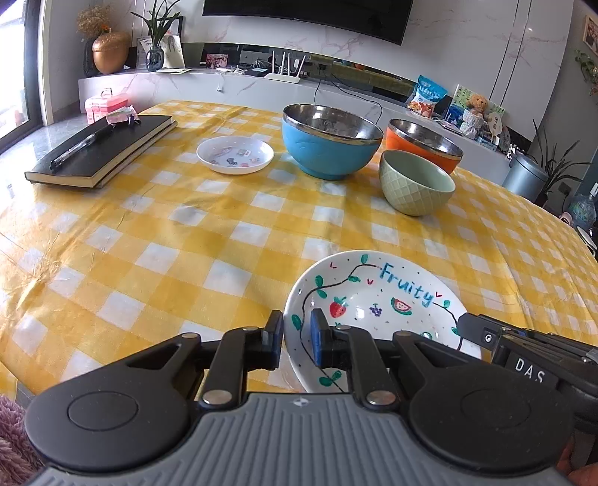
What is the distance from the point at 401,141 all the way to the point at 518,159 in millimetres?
1498

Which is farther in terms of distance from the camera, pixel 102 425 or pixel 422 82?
pixel 422 82

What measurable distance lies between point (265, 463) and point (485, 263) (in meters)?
0.33

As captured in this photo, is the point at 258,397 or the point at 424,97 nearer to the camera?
the point at 258,397

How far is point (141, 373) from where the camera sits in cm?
6.3

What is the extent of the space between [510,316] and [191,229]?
12.89 inches

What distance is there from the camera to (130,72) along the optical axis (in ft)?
4.42

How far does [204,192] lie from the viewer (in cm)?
27.5

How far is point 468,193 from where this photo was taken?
42.7 cm

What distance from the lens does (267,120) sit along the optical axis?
47.8 cm

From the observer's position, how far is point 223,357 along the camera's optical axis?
0.08 m

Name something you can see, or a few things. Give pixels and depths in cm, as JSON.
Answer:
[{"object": "yellow checked cloth", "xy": [168, 239], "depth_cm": 21.8}, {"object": "small white saucer", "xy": [235, 154], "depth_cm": 34.3}, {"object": "pink box", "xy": [107, 105], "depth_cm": 125.0}, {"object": "black notebook", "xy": [104, 149], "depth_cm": 27.1}, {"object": "green ceramic bowl", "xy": [416, 183], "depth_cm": 26.6}, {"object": "blue steel-lined bowl", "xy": [331, 140], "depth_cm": 27.7}]

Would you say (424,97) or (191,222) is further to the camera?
(424,97)

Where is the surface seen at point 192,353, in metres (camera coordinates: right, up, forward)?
(-0.035, -0.033, 0.082)

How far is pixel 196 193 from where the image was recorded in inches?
10.73

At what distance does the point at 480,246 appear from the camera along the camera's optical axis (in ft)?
1.01

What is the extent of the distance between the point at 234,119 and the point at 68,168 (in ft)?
1.00

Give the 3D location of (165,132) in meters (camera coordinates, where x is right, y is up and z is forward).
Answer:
(-0.207, 0.181, 0.367)
